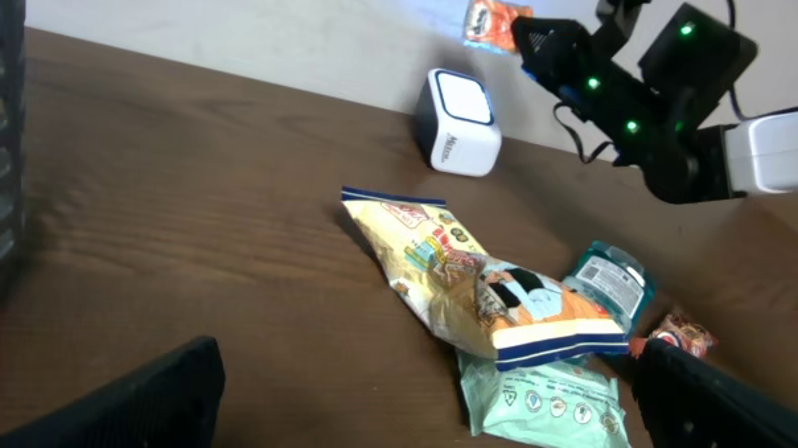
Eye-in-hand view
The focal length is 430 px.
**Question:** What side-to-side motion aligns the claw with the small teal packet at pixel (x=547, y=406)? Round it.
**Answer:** Close to 7 cm to the right.

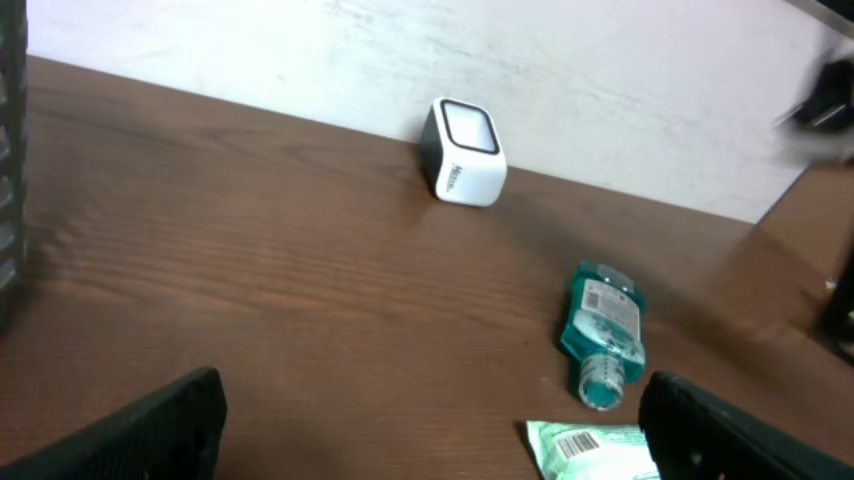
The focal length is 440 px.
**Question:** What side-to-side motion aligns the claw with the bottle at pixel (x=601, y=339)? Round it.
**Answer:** Close to 14 cm to the right.

